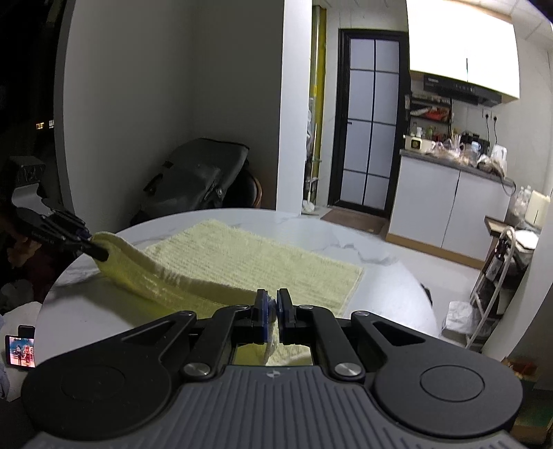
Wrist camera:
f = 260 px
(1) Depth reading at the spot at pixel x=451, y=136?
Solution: 1671 mm
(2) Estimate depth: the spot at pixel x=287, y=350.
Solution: 236 mm
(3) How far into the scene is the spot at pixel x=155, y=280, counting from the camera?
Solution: 264 mm
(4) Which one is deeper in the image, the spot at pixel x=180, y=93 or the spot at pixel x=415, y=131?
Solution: the spot at pixel x=415, y=131
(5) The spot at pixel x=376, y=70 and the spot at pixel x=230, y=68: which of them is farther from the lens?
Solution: the spot at pixel x=376, y=70
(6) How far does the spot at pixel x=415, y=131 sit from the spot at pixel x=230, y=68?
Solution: 1725 mm
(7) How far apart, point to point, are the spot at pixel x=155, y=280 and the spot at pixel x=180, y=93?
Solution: 1025 mm
